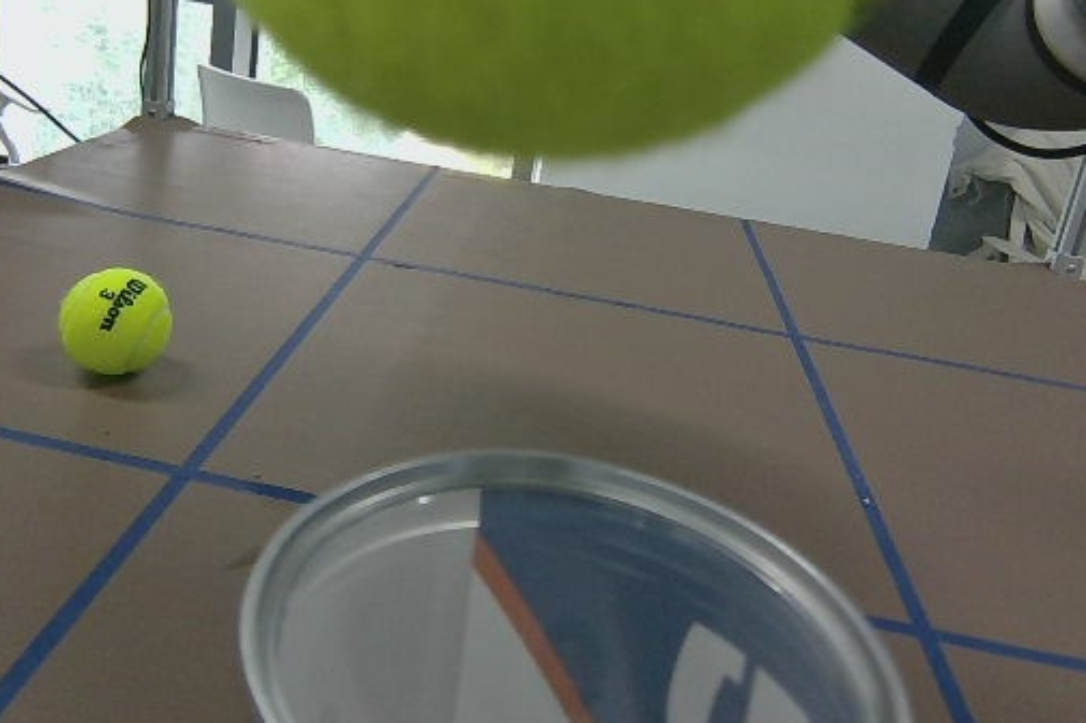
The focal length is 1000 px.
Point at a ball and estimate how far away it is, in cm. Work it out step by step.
Position in the image: (117, 310)
Edges: (61, 332), (171, 310)
Size in the image = √((171 - 61)² + (332 - 310)²) = 112 px
Real size ≈ 6.7 cm
Distance = focal length · real size / size in the image = 1000 · 6.7 / 112 = 59.8 cm
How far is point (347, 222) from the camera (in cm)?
102.5
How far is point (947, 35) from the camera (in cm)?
43.0
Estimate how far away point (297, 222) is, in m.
1.002
